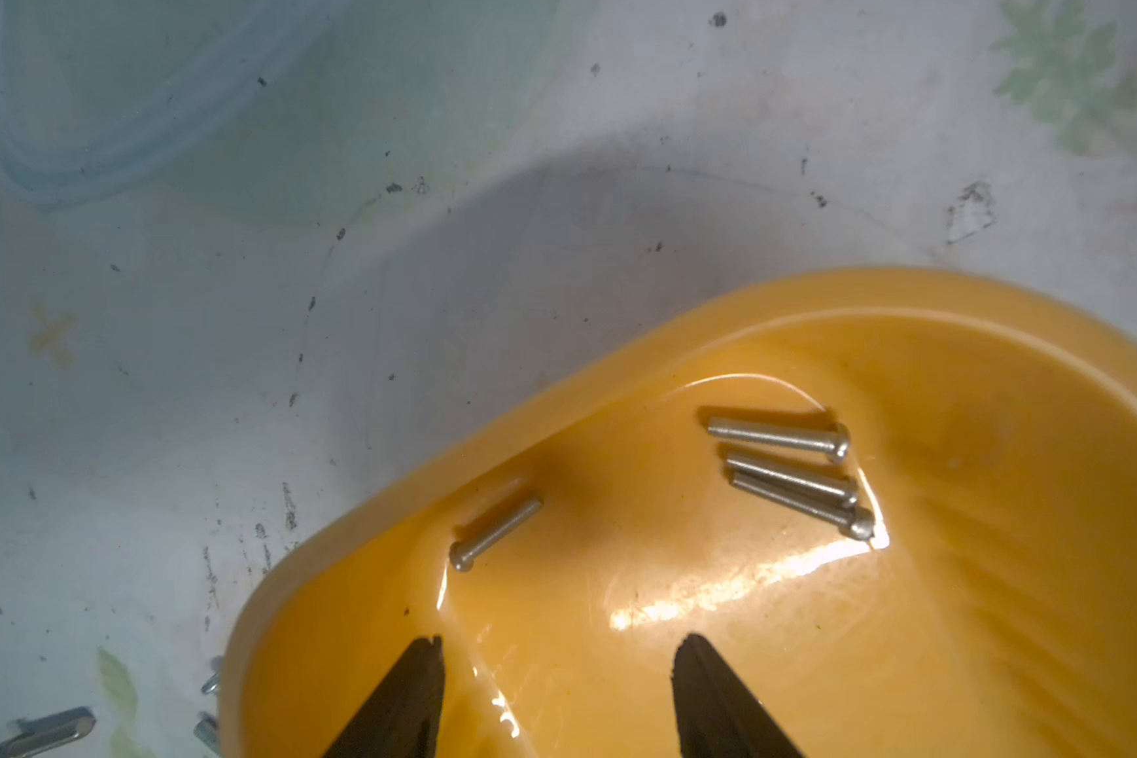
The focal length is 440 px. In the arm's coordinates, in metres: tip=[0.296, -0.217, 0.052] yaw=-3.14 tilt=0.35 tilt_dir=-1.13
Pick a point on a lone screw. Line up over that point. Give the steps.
Lone screw: pixel (494, 533)
Going straight down, the gripper lands at: (576, 550)
Gap right in the picture ≈ -0.025 m
Gap up in the picture ≈ 0.004 m
Picture right, in the arm's axes = (cos(yaw), sin(yaw)) = (cos(-3.14), sin(-3.14)) = (-1.000, -0.002)
Picture up, in the arm's axes = (-sin(yaw), cos(yaw)) = (0.002, -1.000)
Move = gap right × picture right + gap up × picture up = -0.025 × (-1.000, -0.002) + 0.004 × (0.002, -1.000) = (0.025, -0.004) m
New position = tip + move = (0.296, -0.217) + (0.025, -0.004) = (0.321, -0.221) m
Distance to move = √(0.025² + (-0.004)²) = 0.025 m
Already lined up (within 0.02 m)? 0.025 ≥ 0.02, so no
